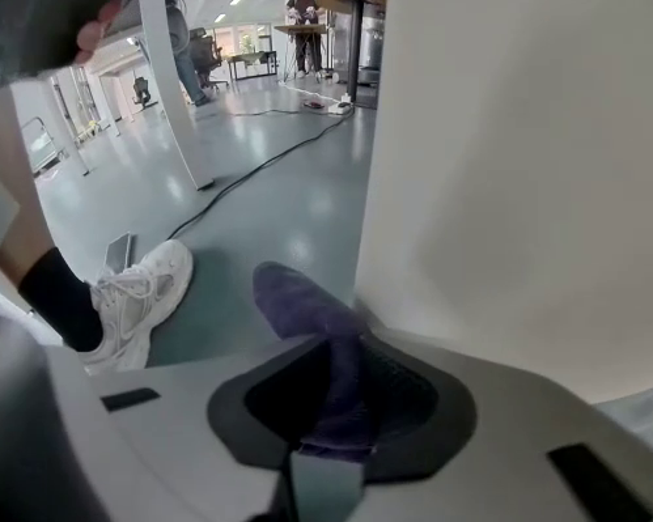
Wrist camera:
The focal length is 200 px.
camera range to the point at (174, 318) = 29.4 centimetres
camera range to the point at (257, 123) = 87.1 centimetres
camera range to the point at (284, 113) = 98.6 centimetres
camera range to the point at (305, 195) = 48.4 centimetres
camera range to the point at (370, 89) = 164.7 centimetres
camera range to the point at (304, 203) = 46.4 centimetres
